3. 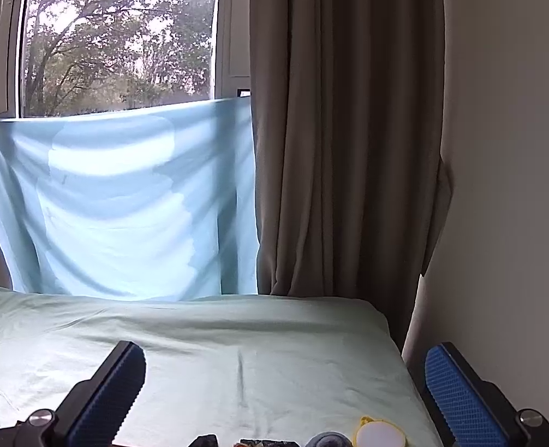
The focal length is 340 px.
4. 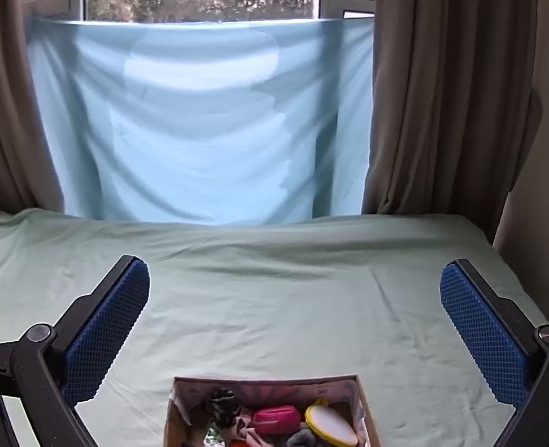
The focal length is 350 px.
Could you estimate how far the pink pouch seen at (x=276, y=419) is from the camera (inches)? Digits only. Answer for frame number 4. 19.3
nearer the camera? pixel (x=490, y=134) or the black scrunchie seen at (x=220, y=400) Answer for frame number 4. black scrunchie seen at (x=220, y=400)
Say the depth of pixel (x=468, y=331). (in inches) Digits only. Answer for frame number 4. 3.8
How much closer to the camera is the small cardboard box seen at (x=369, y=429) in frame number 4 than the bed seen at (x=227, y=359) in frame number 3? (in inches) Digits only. 12.6
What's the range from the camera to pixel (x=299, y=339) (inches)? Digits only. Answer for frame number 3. 33.6
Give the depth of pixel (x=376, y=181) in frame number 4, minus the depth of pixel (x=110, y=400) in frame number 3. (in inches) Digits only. 37.9
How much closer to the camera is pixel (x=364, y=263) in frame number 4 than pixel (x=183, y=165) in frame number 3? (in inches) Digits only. 6.5
